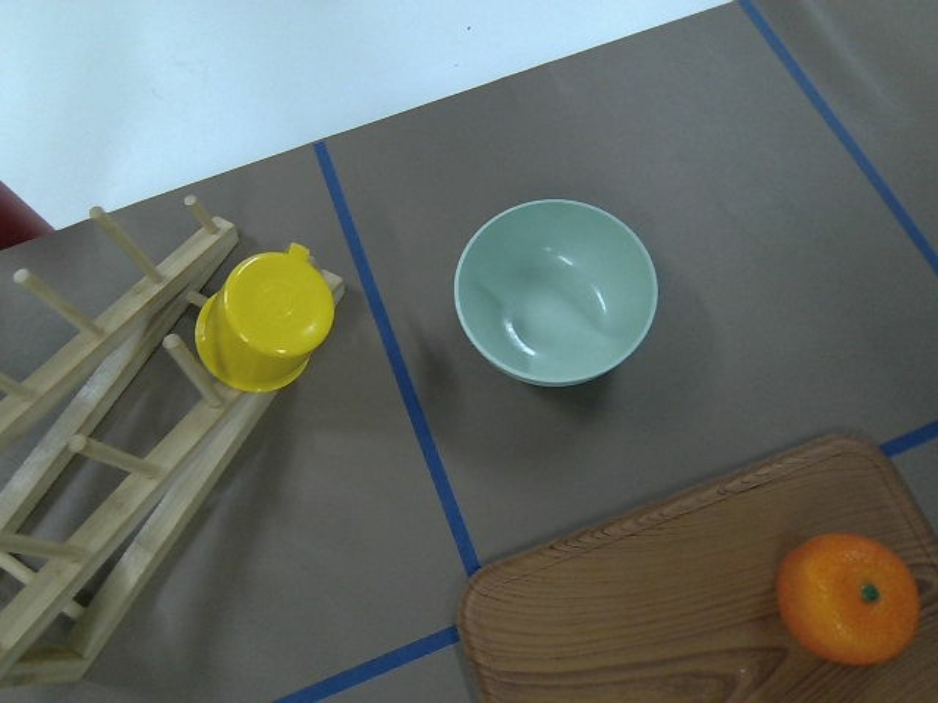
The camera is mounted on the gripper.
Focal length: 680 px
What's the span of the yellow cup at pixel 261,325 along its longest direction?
9.7 centimetres
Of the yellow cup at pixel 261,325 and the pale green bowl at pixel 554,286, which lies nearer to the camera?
the yellow cup
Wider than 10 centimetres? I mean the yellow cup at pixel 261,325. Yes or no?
no
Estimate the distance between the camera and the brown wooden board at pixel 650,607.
42.3 centimetres
